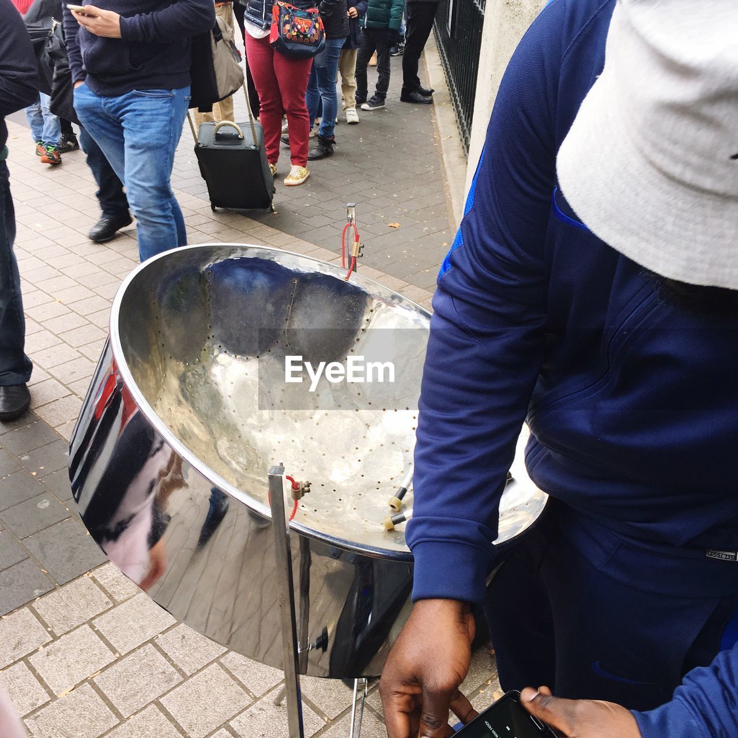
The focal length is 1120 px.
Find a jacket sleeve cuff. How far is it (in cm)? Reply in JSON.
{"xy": [450, 572], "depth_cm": 140.2}
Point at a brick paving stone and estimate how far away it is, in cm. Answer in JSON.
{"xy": [137, 680], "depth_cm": 197.8}
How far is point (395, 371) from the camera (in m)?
1.819
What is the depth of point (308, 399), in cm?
182.7
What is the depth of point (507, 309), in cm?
142.4
